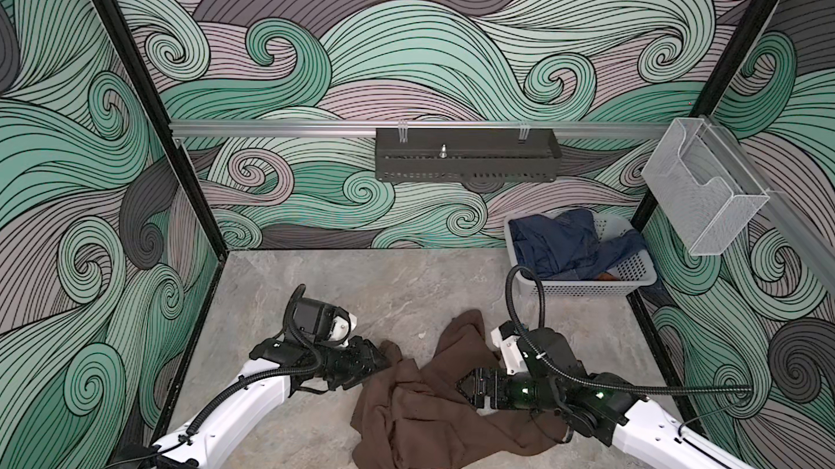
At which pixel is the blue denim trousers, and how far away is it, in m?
(567, 245), 1.149 m
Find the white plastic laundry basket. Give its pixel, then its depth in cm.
(558, 253), 113.8 cm
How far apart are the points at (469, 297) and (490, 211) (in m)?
0.260
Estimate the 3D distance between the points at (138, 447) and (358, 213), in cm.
85.1
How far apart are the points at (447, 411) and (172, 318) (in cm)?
70.2
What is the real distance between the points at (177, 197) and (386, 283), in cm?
57.8
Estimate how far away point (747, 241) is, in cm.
84.4
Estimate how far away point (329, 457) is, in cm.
86.0
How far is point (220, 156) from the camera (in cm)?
105.5
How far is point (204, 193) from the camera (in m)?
1.139
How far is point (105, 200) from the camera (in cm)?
80.4
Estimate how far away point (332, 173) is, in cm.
110.3
